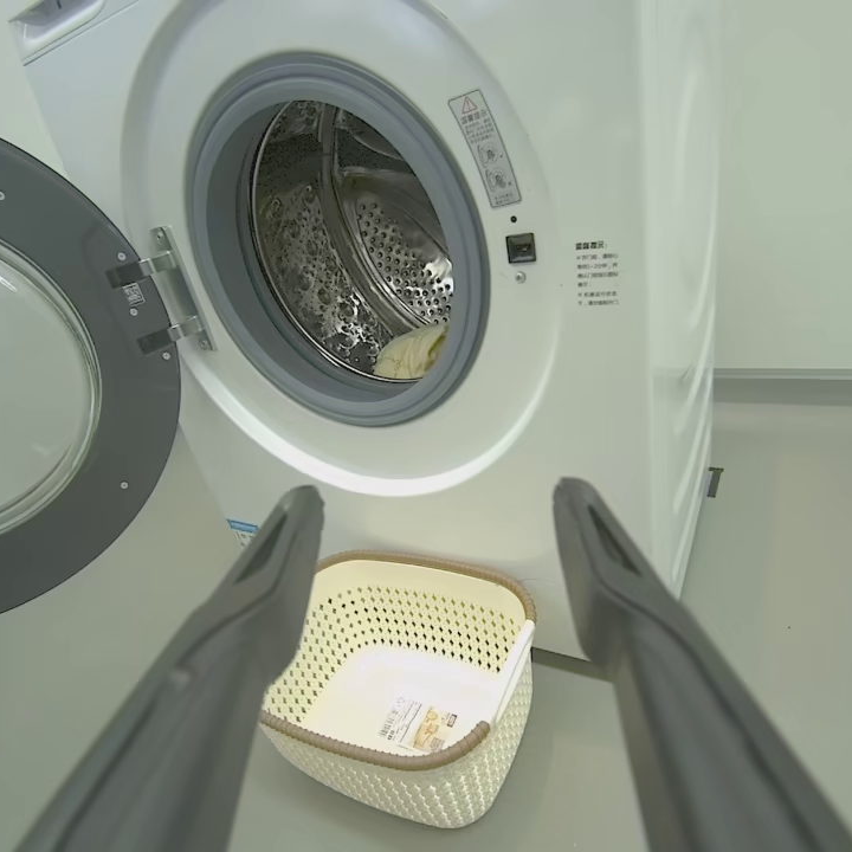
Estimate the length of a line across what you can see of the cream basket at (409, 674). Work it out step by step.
True size: about 23.5 cm
Edges: (360, 800), (454, 564)
Size in pixels = sqrt((454 - 360)^2 + (800 - 564)^2) = 254 px
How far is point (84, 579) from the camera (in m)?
1.023
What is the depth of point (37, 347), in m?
0.520
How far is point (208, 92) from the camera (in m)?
0.494
